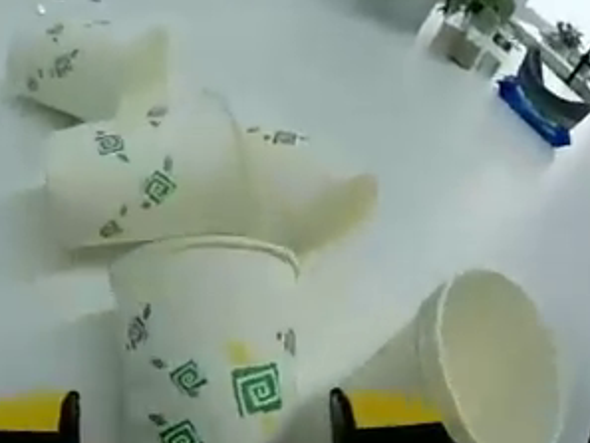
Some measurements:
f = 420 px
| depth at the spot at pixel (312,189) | 19cm. |
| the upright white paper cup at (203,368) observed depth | 12cm. |
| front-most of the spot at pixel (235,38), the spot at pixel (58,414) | The spot at pixel (58,414). |
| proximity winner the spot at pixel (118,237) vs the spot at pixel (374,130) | The spot at pixel (118,237). |
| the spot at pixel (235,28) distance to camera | 41cm. |
